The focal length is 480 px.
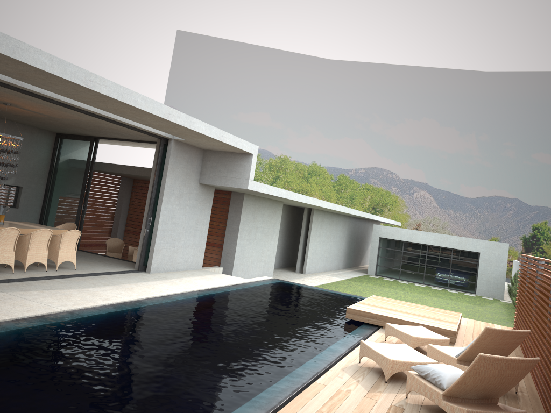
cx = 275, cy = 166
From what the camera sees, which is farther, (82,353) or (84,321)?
(84,321)

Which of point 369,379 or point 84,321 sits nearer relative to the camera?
point 369,379

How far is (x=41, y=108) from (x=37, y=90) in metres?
1.93

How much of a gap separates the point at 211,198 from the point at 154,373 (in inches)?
340

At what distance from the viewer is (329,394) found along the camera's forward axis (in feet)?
16.6

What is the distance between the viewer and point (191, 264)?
1287 centimetres

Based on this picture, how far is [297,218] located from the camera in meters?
24.0

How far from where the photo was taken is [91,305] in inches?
292

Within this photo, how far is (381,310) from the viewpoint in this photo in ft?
30.9

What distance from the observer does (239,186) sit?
12.3 m

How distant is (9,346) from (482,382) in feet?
16.0

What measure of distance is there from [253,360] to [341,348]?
177cm

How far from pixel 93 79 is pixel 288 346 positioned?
489 cm

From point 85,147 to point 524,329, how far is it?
38.8ft

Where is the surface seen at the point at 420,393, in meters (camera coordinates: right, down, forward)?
(1.55, 2.43, 5.07)

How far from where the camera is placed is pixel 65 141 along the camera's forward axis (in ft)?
46.3

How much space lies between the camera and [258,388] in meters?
4.96

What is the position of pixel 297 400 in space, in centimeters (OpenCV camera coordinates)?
(22, 235, 478)

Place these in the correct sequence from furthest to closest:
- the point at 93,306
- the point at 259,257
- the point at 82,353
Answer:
the point at 259,257
the point at 93,306
the point at 82,353

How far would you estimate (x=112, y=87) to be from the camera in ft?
24.9

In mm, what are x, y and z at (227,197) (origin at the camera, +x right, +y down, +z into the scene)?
(-1601, 1032, 15808)

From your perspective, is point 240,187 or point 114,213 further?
point 114,213

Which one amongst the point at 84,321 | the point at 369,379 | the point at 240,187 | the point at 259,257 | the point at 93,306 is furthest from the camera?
the point at 259,257
